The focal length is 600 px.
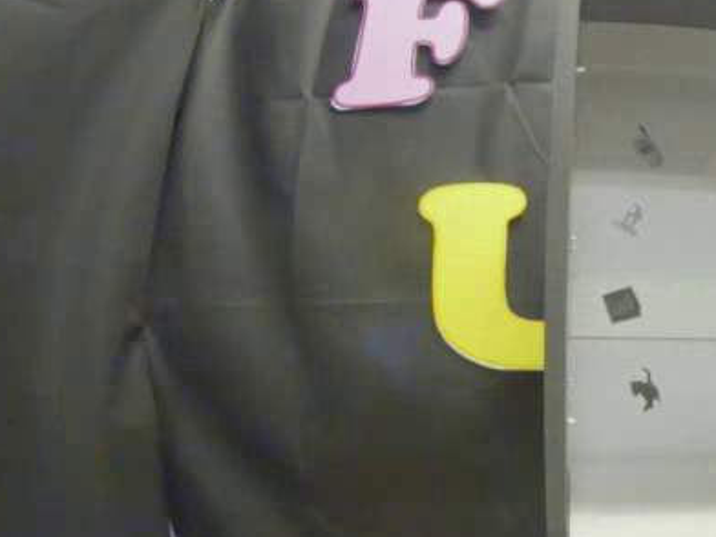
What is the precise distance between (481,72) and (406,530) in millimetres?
896

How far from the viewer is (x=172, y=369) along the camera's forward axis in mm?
1077

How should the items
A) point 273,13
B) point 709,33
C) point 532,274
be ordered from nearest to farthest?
point 709,33 < point 532,274 < point 273,13

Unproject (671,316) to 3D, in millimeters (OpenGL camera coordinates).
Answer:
(376, -62, -629)

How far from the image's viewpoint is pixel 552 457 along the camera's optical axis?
1.258 ft

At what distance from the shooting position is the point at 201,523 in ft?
3.43

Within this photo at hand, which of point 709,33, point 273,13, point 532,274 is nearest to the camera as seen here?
point 709,33

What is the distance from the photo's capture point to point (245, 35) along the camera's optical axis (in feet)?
3.75

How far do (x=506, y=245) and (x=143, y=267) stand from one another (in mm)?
686

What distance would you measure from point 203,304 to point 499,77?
67.6cm

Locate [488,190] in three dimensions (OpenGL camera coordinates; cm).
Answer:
(19.8, 13.9, -89.8)

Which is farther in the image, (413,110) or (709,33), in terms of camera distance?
(413,110)

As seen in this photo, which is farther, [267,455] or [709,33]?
[267,455]

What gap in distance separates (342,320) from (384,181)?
265 mm

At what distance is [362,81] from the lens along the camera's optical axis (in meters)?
1.03

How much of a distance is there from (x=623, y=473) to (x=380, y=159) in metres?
0.68

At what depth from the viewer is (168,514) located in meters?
1.03

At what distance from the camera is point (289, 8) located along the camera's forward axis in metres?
1.12

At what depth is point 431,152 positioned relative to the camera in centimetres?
95.4

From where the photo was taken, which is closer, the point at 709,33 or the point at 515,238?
the point at 709,33

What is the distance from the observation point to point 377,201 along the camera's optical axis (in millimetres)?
975

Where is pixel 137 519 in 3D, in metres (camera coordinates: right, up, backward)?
(-0.452, -0.464, -0.937)

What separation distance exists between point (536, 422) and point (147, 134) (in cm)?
95.7
